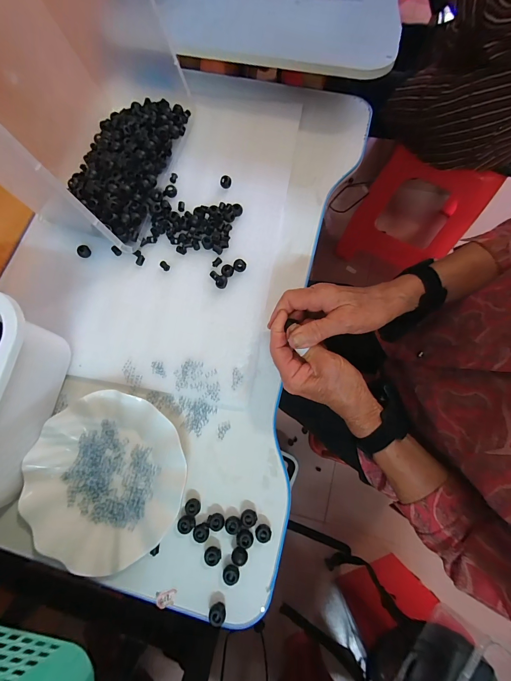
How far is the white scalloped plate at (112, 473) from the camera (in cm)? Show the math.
Edge pixels: (103, 389), (101, 577)
True span ≈ 21.7 cm
Span in the image = √((103 − 101)² + (577 − 389)²) = 188 px
Focal length ≈ 290 px
Depth = focal length × true span / span in the image = 290 × 21.7 / 188 = 33.5 cm
